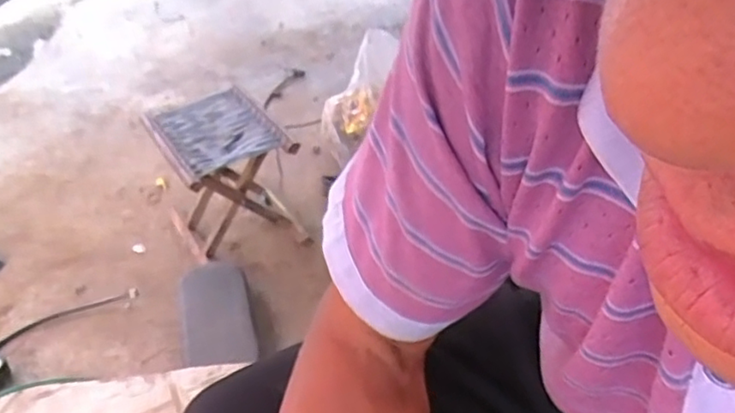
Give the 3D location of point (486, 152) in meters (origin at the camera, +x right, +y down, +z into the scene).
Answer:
(0.050, -0.023, 0.260)

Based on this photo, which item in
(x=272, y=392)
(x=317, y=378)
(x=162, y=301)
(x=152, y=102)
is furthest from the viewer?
(x=152, y=102)

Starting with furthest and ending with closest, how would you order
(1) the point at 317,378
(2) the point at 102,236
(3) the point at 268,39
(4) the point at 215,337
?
1. (3) the point at 268,39
2. (2) the point at 102,236
3. (4) the point at 215,337
4. (1) the point at 317,378

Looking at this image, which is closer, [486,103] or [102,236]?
[486,103]

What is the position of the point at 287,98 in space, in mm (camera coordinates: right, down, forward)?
(-265, -356, 2050)

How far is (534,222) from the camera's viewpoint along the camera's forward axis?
26.8 cm

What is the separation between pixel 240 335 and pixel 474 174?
1013 millimetres

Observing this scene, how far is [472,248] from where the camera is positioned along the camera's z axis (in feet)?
1.00

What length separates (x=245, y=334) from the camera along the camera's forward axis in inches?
47.73

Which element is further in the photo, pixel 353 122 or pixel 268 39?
pixel 268 39

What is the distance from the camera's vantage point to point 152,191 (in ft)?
5.43

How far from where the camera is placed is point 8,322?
4.410 feet

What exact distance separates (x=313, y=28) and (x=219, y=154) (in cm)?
131.7

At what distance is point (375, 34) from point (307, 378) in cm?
136.8

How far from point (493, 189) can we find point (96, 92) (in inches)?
82.41

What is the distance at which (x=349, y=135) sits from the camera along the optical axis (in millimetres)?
1437

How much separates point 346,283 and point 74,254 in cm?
131.0

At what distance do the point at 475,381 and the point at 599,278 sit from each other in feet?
0.66

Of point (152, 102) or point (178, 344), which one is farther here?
point (152, 102)

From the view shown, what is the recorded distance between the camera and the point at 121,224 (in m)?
1.54

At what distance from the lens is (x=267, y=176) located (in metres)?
1.67

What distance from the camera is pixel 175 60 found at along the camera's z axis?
2351 millimetres

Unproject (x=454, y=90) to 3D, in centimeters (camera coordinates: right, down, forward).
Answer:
(3.7, -4.9, 26.2)
